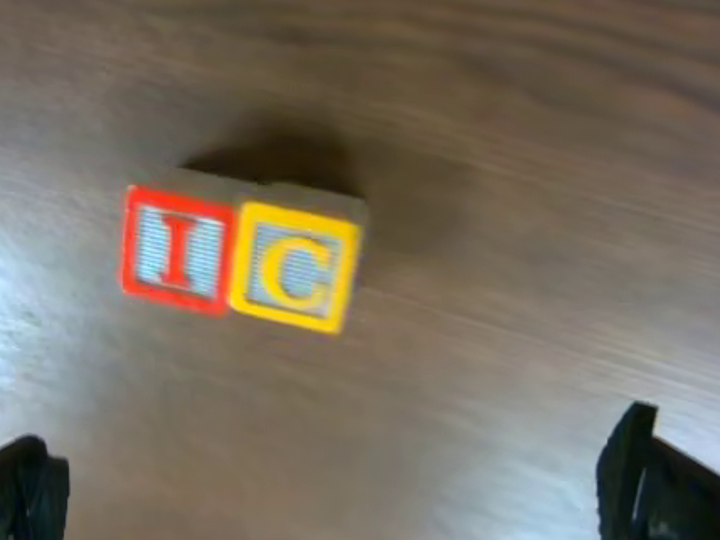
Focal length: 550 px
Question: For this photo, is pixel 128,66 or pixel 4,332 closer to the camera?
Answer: Pixel 128,66

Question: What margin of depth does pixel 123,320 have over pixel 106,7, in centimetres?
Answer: 3.1 cm

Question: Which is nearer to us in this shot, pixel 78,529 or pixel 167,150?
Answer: Pixel 167,150

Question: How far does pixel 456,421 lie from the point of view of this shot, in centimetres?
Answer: 17.7 cm

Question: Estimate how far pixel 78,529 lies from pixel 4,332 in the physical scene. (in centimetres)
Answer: 8.7 cm

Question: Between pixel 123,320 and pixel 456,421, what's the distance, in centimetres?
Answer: 11.3 cm

